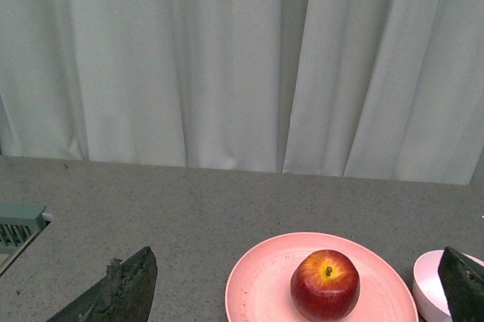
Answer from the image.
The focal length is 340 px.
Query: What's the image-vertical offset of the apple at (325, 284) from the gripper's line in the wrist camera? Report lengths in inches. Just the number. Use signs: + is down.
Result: 7.9
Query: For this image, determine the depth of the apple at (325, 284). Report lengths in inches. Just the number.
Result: 14.6
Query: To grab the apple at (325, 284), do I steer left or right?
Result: right
